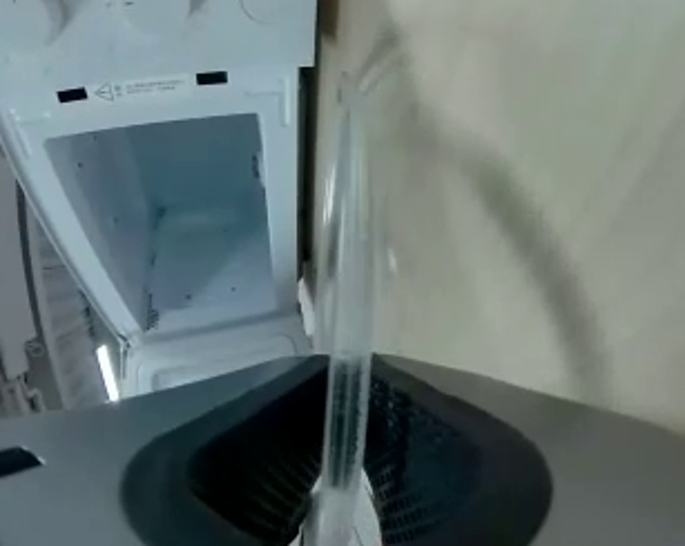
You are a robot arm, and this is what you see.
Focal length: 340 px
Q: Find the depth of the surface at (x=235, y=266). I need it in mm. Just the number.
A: 507
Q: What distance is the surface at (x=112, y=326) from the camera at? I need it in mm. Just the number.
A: 376
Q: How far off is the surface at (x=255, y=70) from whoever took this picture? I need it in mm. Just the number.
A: 208
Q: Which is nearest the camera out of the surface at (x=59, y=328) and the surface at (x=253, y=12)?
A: surface at (x=253, y=12)
